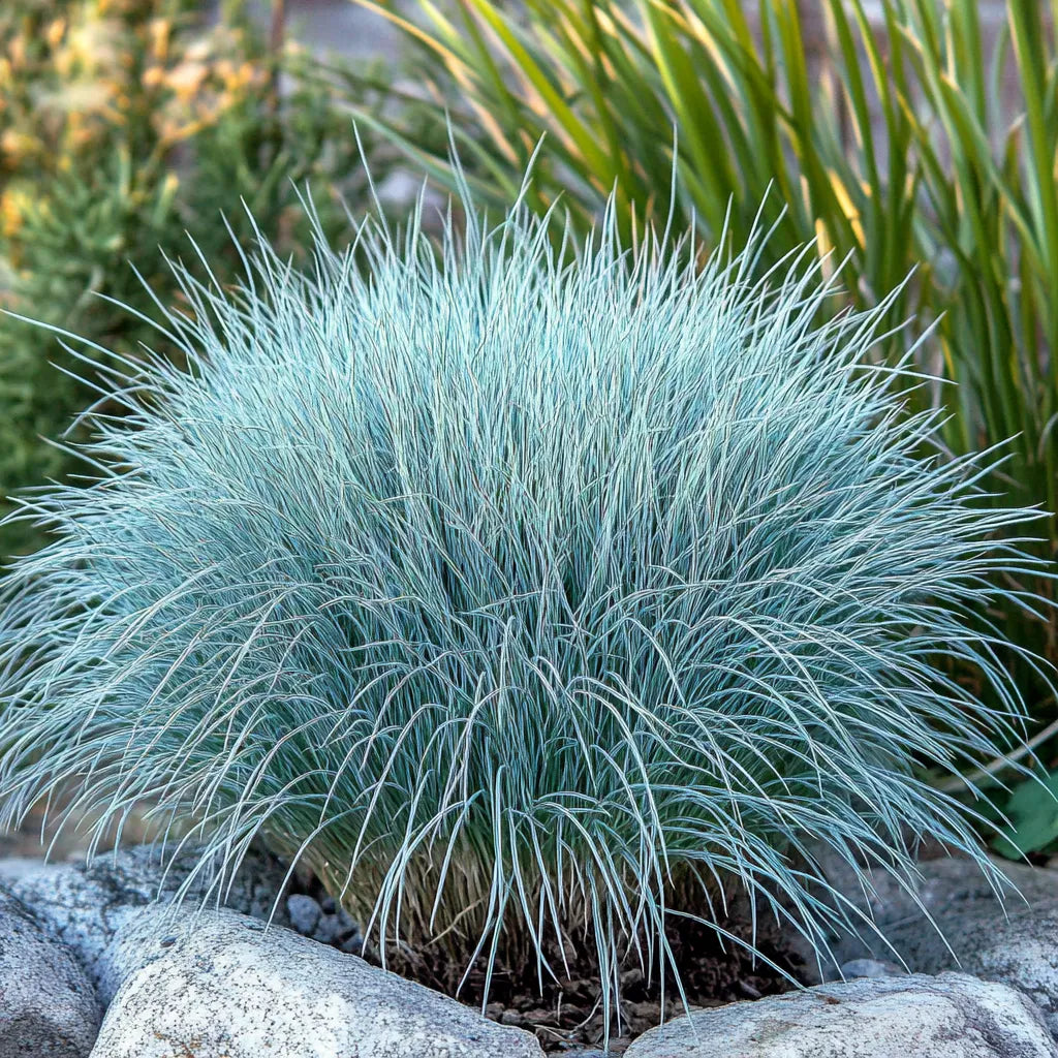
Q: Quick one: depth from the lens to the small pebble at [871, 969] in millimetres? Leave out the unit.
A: 762
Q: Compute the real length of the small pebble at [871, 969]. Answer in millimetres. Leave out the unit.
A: 27
